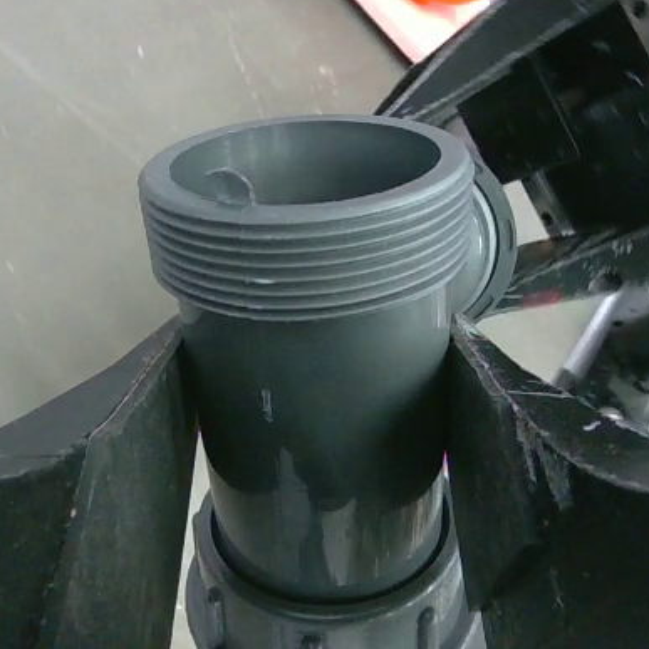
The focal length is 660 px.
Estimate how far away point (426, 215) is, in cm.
9.7
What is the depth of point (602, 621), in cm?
6.4
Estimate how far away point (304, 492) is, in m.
0.114
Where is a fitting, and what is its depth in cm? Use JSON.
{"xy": [306, 230], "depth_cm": 9.1}
